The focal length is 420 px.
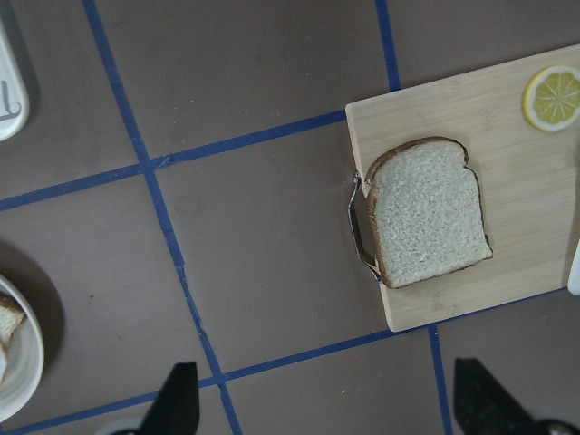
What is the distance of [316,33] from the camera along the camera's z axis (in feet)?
1.187

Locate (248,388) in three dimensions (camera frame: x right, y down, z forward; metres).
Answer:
(-0.047, 0.185, 0.457)

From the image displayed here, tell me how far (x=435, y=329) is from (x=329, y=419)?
0.516ft

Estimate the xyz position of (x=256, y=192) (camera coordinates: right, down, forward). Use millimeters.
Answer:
(-34, -24, 397)

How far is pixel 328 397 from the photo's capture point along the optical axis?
0.469m

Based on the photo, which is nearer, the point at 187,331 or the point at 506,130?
the point at 506,130

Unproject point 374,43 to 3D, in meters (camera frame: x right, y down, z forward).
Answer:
(0.072, -0.152, 0.368)

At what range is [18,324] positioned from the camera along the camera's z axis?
1.295 feet

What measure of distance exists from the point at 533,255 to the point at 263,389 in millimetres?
314

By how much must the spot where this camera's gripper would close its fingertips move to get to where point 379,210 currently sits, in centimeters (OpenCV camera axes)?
(6.8, -6.4, 22.4)

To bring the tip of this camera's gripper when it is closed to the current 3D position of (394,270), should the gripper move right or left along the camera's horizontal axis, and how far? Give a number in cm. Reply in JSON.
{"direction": "right", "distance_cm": 8.6}

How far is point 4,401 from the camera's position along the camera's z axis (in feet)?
1.380

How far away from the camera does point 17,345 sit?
41.6 centimetres

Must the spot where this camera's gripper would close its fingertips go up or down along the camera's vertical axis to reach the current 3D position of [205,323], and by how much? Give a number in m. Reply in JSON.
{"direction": "down", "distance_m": 0.051}

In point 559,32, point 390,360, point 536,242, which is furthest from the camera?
point 390,360

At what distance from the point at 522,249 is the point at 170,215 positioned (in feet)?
1.139

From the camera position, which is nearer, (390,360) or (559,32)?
(559,32)

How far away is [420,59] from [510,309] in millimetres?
281

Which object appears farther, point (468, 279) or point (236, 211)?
point (468, 279)

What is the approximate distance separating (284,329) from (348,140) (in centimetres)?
20.4

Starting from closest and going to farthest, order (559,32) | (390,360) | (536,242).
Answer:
(559,32), (536,242), (390,360)

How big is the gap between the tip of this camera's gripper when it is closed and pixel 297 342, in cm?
29.6

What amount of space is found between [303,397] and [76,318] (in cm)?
25.2

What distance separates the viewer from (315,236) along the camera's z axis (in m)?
0.415

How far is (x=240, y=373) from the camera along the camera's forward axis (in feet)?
1.480

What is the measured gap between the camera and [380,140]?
378mm

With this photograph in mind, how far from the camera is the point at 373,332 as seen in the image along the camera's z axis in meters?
0.450
